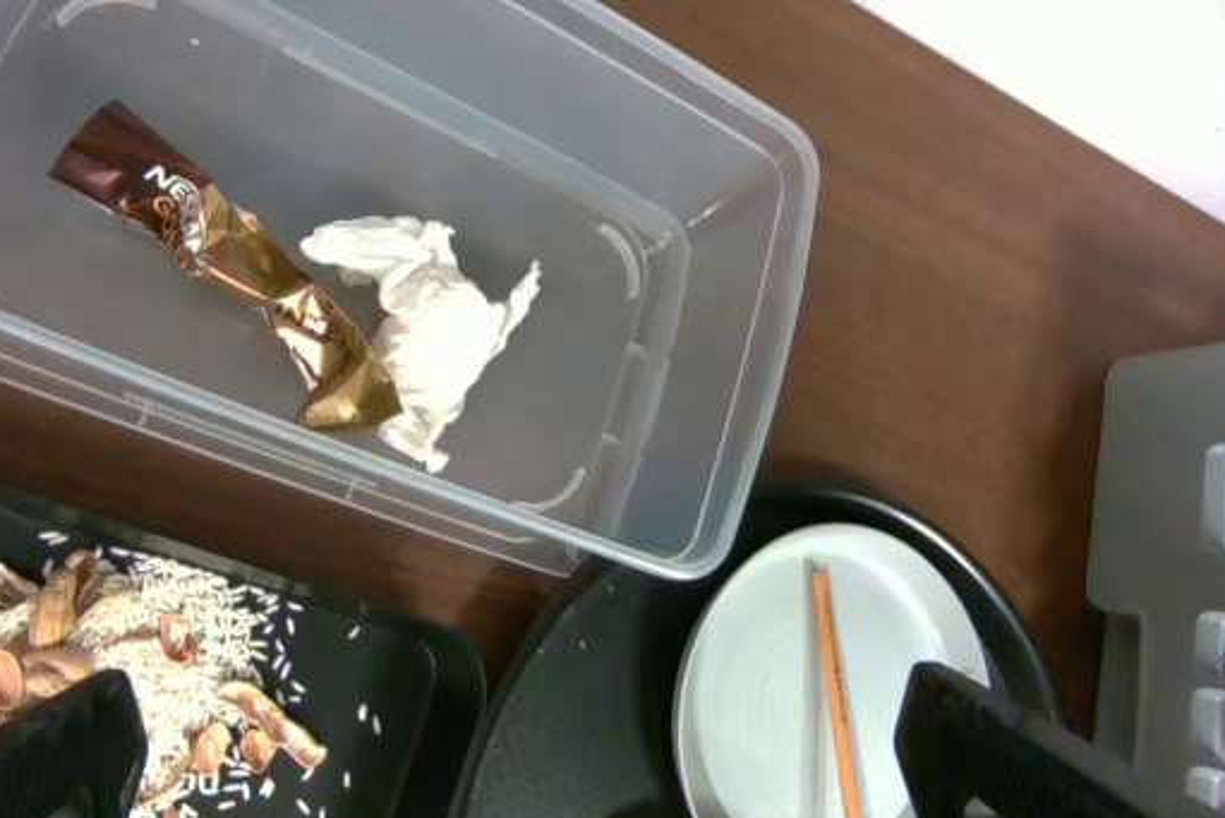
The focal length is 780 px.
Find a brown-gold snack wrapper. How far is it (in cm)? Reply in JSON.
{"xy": [118, 164], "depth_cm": 27.4}
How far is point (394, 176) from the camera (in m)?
0.353
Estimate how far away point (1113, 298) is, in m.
0.523
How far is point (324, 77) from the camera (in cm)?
34.7
